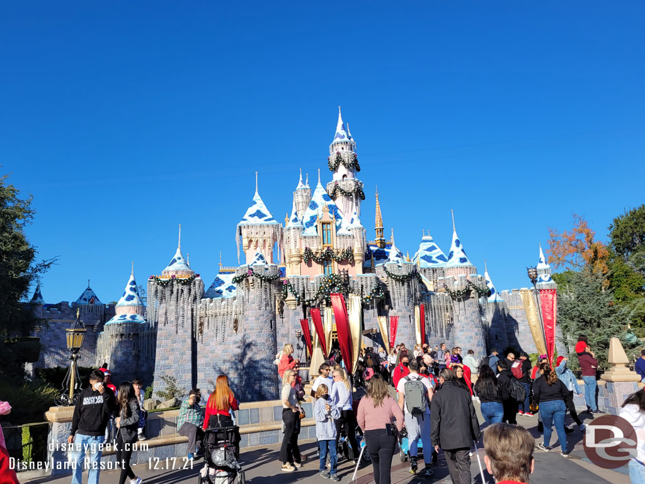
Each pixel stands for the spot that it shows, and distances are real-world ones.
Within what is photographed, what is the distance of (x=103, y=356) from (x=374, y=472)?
99.6 feet

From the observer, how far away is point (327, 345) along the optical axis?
24453mm

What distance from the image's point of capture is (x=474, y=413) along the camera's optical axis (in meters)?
5.88

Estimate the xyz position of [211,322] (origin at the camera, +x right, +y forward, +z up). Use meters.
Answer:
(-6.83, 29.81, -4.94)

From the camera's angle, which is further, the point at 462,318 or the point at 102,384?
the point at 462,318

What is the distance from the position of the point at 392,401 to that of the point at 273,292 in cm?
2270

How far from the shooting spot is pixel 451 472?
5.83 meters

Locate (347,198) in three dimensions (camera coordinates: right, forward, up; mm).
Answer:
(1843, 35938, 3243)

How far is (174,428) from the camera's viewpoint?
9375 millimetres

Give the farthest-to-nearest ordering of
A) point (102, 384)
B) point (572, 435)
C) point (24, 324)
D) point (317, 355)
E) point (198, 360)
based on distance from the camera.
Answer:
point (198, 360) → point (24, 324) → point (317, 355) → point (572, 435) → point (102, 384)

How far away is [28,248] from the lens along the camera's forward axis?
982 inches

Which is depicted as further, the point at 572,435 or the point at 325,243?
the point at 325,243

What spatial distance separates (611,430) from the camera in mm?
7348

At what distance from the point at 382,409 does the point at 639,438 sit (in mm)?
2666

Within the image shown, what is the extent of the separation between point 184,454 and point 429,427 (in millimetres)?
4708

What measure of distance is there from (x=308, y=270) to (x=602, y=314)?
16.3 meters

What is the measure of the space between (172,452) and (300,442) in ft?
8.80

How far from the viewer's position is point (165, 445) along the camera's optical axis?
29.6 ft

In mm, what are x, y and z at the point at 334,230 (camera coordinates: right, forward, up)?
(783, 30938, 703)

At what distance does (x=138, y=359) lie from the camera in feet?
104

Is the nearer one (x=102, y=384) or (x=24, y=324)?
(x=102, y=384)

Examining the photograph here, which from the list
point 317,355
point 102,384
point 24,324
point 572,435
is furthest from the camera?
point 24,324

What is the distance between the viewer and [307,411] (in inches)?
426
